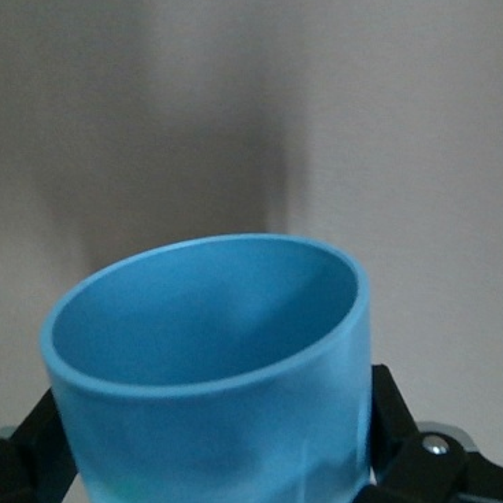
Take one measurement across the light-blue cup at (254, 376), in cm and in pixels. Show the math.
Physical size ≈ 6.9 cm
Edges: (50, 376), (370, 376)
Apparent size = 370 - 50 = 320 px
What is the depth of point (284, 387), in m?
0.099
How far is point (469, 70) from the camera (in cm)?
21.2
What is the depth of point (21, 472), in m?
0.104
